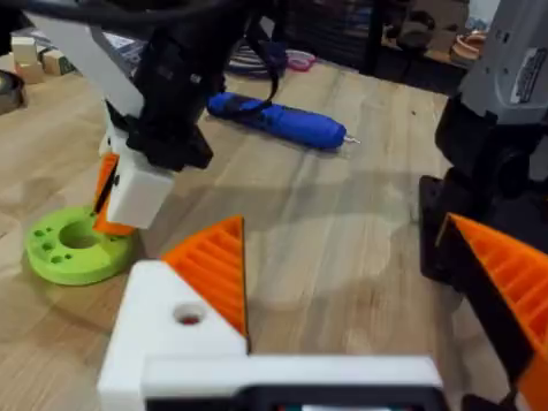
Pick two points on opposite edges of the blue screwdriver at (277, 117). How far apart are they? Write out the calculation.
True size: about 4.5 cm
Endpoints: (273, 136), (280, 105)
Apparent size = sqrt((280 - 273)^2 + (136 - 105)^2) = 32 px
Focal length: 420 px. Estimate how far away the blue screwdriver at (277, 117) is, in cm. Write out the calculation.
Depth = focal length * true size / apparent size = 420 * 4.5 / 32 = 59.1 cm
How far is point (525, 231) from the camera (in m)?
1.265
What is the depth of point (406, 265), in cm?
43.0
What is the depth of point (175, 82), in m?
0.287
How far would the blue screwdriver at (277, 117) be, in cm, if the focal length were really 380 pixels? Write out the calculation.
Depth = focal length * true size / apparent size = 380 * 4.5 / 32 = 53.4 cm
